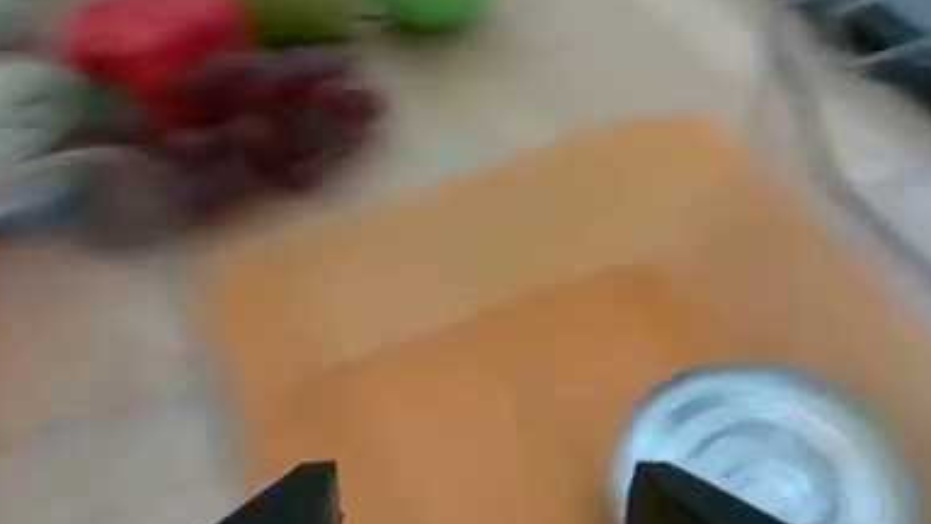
What is the forward (approach-axis) distance from the jaw tips to the silver tin can @ (762, 464)? Measure in cm. Tell me briefly.
Close to 10.6 cm.
In which lateral direction, left or right, does the silver tin can @ (762, 464) sit relative to the gripper? Tell me briefly.
Pretty sure it's right.
